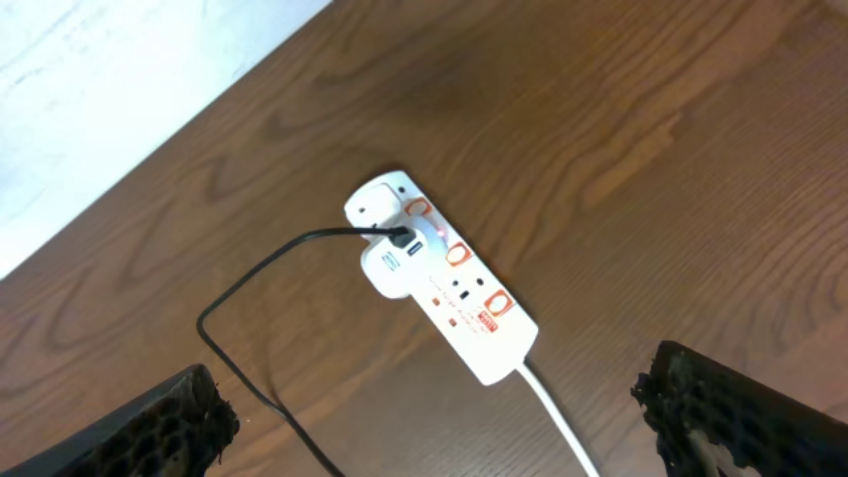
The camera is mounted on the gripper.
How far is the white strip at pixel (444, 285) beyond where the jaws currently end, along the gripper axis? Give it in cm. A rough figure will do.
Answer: About 25 cm.
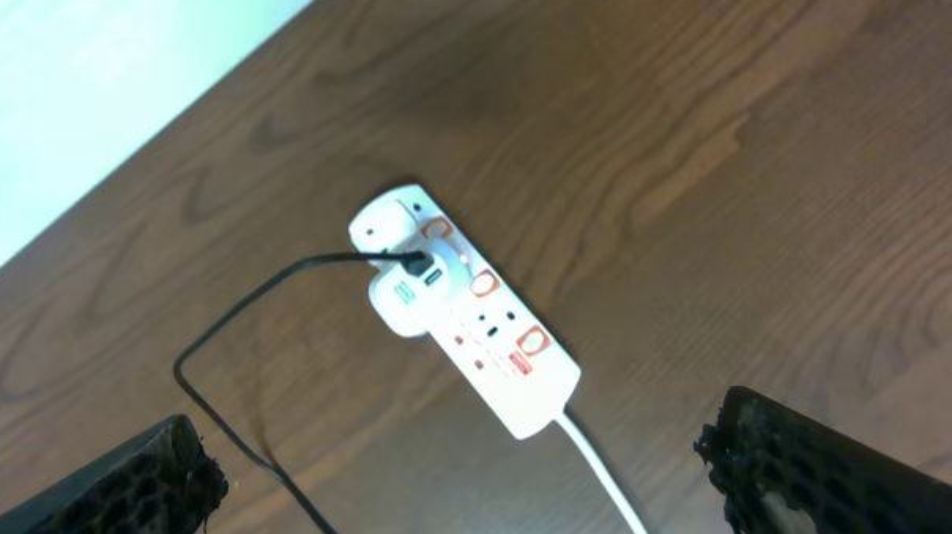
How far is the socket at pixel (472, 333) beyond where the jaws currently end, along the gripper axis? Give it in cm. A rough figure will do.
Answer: About 25 cm.
